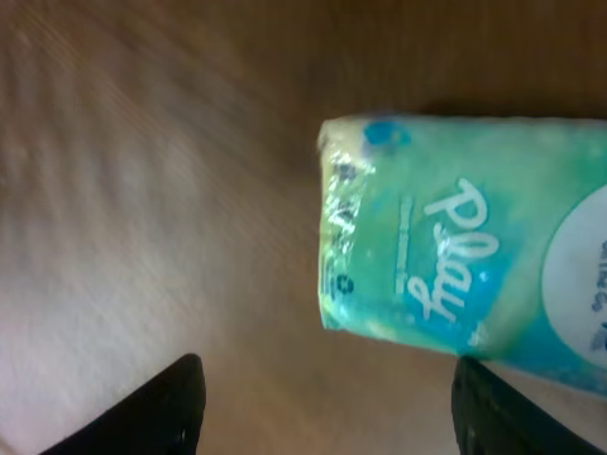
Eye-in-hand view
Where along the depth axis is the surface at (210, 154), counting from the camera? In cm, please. The depth is 14.3 centimetres.
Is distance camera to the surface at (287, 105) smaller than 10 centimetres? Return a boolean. false
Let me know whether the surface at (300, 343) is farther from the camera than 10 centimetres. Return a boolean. true
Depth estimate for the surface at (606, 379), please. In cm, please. Around 8.3 centimetres.
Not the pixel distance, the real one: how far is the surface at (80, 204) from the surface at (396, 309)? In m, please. Somewhere around 0.151 metres.
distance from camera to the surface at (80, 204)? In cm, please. Roughly 18.3 centimetres from the viewpoint.
